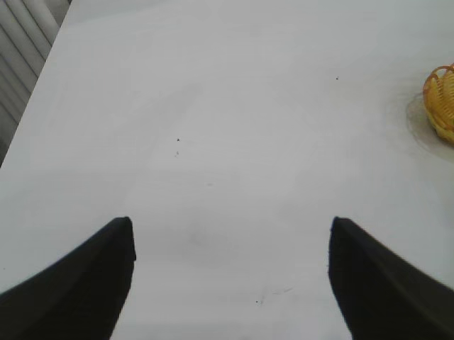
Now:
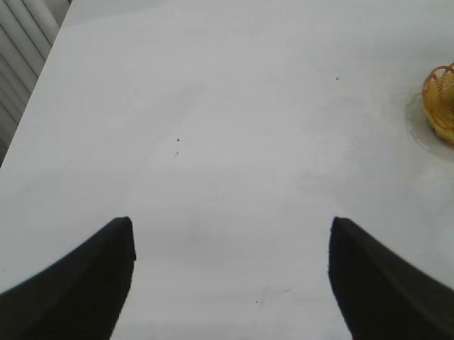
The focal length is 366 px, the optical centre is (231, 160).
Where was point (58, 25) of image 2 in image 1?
[58, 25]
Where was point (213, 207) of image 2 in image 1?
[213, 207]
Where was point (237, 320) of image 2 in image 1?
[236, 321]
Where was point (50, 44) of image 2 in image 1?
[49, 44]
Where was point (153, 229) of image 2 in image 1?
[153, 229]
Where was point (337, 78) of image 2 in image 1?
[337, 79]
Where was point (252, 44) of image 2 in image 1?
[252, 44]
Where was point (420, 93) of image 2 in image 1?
[421, 94]
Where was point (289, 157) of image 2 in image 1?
[289, 157]
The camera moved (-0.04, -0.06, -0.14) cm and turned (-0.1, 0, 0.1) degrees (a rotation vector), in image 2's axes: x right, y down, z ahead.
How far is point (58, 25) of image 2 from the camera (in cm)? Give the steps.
Same point in image 1: (58, 25)
Lens distortion: small
Corrected for the turn = (58, 25) rotated by (0.1, 0, -0.1) degrees = (58, 25)
Disparity in x = 58 - 58 = 0 px, too small to triangulate
Depth by eye: about 60.7 cm
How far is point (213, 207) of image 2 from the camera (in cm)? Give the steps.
Same point in image 1: (213, 207)
Lens distortion: small
Corrected for the turn = (213, 207) rotated by (0.1, 0, -0.1) degrees = (213, 206)
Disparity in y = 206 - 207 = -1 px, too small to triangulate
Depth by eye: about 37.8 cm
